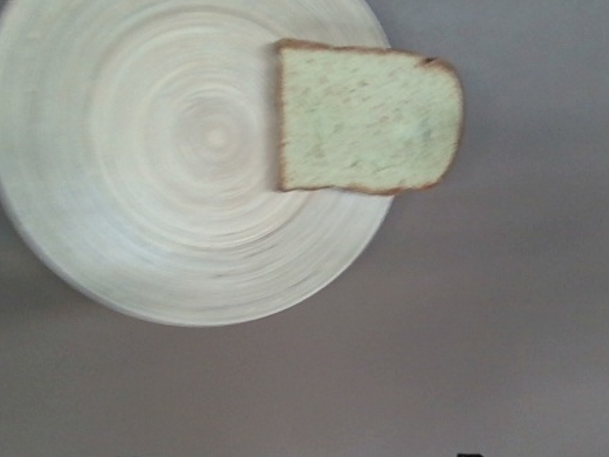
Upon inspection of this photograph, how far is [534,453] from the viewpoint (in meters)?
0.623

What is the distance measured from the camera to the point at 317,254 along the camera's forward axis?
1.514ft

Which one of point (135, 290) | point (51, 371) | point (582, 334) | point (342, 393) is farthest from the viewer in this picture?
point (582, 334)

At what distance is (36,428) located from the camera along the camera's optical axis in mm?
475

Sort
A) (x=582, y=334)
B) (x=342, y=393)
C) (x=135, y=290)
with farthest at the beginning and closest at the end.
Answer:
(x=582, y=334) → (x=342, y=393) → (x=135, y=290)

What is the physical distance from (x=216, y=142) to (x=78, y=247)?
134 mm

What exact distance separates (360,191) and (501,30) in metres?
0.197

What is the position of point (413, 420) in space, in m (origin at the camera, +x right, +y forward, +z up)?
(0.120, 0.567, -0.212)

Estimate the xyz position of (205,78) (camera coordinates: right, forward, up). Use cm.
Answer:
(-7.6, 42.2, 11.4)

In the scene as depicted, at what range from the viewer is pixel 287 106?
416mm

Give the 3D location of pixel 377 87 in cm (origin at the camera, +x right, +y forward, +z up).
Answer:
(5.6, 40.6, 10.6)

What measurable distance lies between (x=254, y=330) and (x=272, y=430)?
0.114m

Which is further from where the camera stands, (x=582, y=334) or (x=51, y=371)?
(x=582, y=334)

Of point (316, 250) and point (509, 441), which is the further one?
point (509, 441)

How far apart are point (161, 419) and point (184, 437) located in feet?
0.102

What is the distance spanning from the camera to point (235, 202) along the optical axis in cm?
45.3

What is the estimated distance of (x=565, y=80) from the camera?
1.626ft

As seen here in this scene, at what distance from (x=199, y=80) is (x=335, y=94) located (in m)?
0.105

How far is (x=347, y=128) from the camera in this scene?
417 mm

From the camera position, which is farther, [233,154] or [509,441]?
[509,441]

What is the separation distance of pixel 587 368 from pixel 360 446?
0.290 meters

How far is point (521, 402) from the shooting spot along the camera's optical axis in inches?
23.43

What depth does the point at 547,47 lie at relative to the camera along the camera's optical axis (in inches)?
19.02
